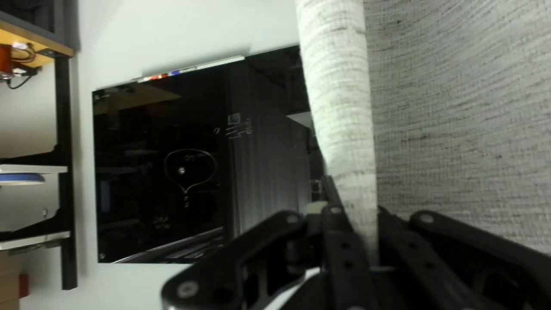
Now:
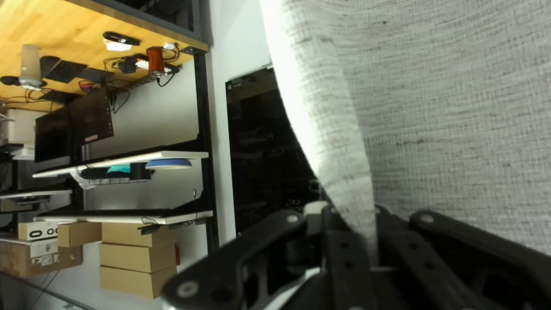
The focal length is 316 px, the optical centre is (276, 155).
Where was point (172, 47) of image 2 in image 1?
[24, 47]
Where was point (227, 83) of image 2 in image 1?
[94, 93]
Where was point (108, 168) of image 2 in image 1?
out of view
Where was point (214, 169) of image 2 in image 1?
[74, 185]
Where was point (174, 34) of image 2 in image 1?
[27, 33]
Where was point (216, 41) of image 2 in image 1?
[84, 46]
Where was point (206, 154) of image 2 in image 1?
[65, 168]
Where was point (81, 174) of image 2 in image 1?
out of view
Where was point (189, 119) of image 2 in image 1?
[43, 130]
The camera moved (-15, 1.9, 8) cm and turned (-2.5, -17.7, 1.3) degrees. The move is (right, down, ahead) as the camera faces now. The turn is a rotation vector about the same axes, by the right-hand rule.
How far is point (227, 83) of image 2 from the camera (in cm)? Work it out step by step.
Same point in image 1: (94, 93)
Lens distortion: small
Corrected for the turn = (94, 93) rotated by (2.5, 17.7, -1.3) degrees = (205, 89)
Shift in x = 205 - 227 = -22 px
Pixels from centre = 205 - 276 = -71 px
Depth = (focal length * move right - pixels from centre * move ahead) / shift = (316 * (-15) - (-71) * 8) / (-22) = (-4740 - (-568)) / (-22) = -4172 / (-22) = 189.6 cm
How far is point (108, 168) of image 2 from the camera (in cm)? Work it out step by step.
Same point in image 1: out of view, so can't triangulate
Depth ~ 208.4 cm
